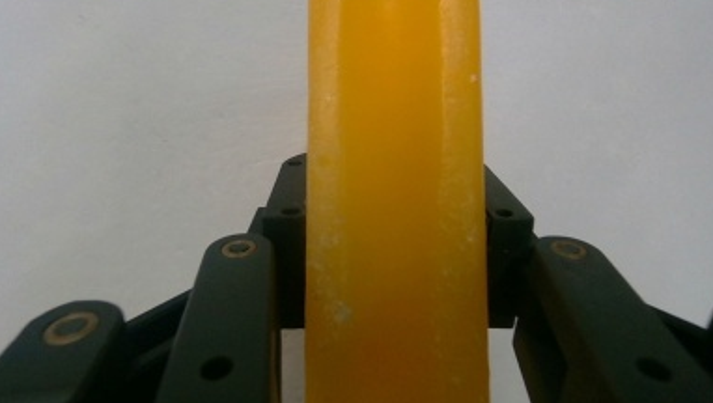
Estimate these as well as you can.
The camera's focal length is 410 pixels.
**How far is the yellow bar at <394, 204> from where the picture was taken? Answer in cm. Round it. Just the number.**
7

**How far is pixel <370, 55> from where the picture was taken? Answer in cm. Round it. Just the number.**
7

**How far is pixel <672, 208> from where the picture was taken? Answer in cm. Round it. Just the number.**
16

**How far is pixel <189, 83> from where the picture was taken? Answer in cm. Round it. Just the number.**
14

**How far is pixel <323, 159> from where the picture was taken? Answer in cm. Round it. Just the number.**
7

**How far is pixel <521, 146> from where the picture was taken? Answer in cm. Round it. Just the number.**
15

